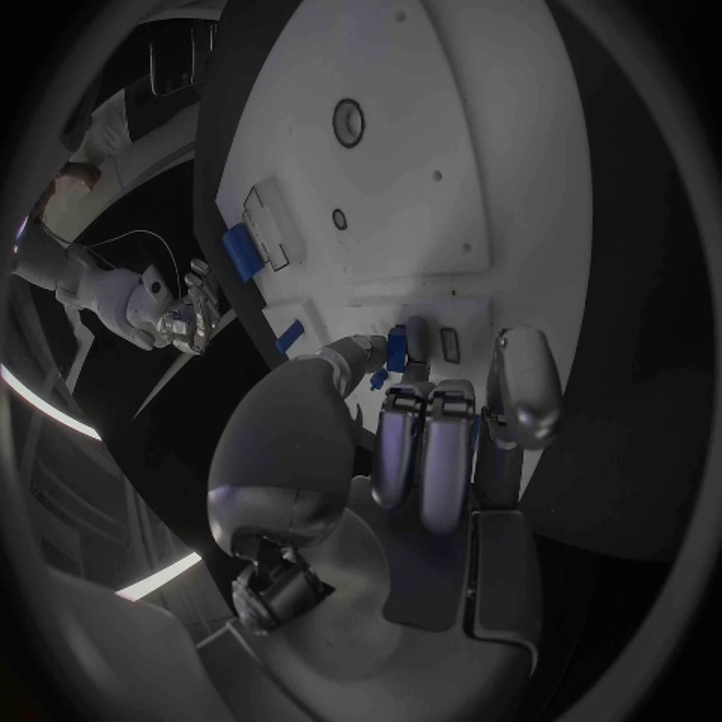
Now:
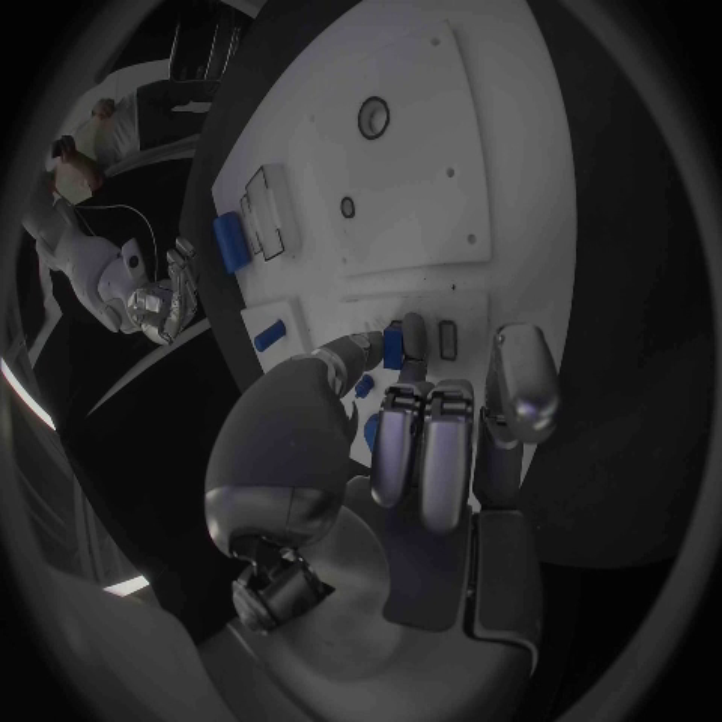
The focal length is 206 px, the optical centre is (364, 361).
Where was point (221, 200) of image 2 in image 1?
[226, 213]
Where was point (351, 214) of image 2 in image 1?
[343, 226]
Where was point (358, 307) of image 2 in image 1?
[364, 312]
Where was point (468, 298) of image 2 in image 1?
[468, 307]
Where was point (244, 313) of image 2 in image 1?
[266, 312]
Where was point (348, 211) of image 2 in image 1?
[340, 223]
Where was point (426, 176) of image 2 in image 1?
[411, 182]
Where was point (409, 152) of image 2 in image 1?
[391, 157]
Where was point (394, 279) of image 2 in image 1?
[395, 283]
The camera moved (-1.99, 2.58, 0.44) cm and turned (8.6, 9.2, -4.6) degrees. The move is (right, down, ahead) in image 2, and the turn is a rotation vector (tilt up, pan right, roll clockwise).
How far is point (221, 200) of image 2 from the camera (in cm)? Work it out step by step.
Same point in image 1: (226, 213)
Lens distortion: too large to triangulate
Depth ≈ 21.8 cm
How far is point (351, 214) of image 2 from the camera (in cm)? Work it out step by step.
Same point in image 1: (343, 226)
Lens distortion: too large to triangulate
Depth ≈ 12.5 cm
